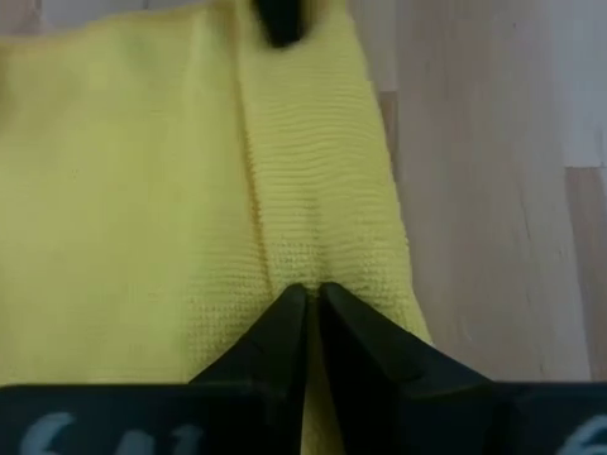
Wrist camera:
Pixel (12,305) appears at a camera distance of 11.8 cm.
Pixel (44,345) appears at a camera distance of 11.4 cm.
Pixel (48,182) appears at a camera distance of 12.5 cm.
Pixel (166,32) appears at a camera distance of 13.1 cm.
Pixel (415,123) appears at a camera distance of 11.6 cm.
